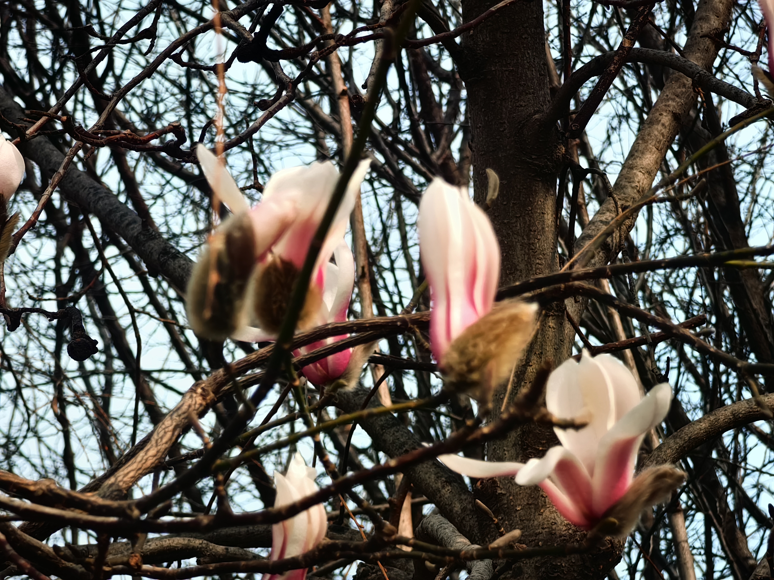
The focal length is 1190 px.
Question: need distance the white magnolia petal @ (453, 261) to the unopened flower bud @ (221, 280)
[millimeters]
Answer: 87 mm

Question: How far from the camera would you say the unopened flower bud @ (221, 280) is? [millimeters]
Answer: 407 mm

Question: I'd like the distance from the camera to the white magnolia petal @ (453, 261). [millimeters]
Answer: 438 mm

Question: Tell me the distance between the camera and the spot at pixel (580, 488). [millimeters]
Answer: 495 mm

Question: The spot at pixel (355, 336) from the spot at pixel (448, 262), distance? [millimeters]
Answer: 124 mm

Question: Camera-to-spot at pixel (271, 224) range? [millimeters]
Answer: 434 mm

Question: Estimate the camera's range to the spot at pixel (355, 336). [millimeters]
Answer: 551 mm

